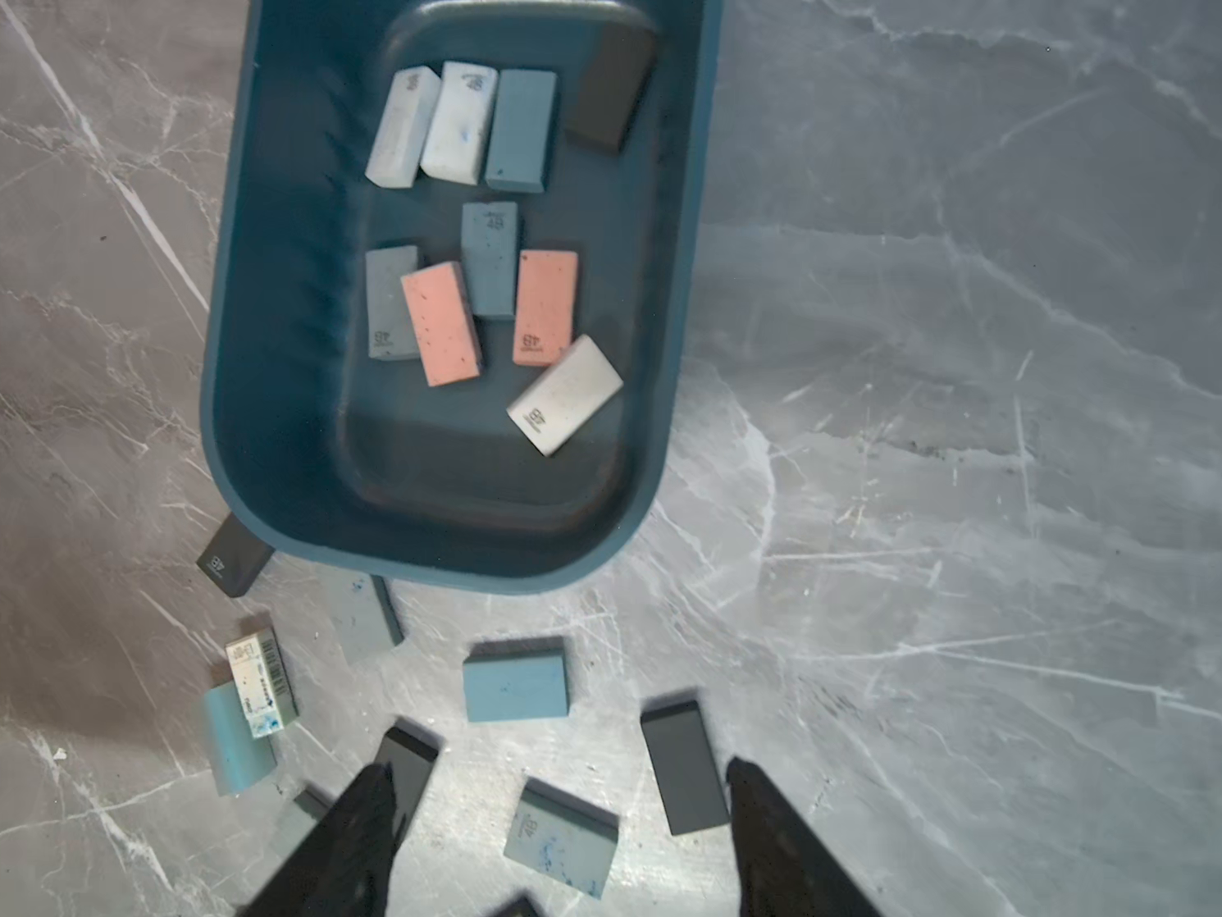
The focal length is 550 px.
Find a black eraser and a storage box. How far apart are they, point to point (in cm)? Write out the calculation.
Black eraser: pixel (608, 90), depth ≈ 23.0 cm
Storage box: pixel (276, 359), depth ≈ 22.2 cm
Offset across the image ≈ 17.1 cm
Depth offset = 23.0 - 22.2 = 0.8 cm
Straight-line distance = sqrt(offset across the image^2 + depth offset^2) = sqrt(17.1^2 + 0.8^2) = 17.1 cm
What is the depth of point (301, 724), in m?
0.26
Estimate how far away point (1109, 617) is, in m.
0.21
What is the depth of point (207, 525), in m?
0.27
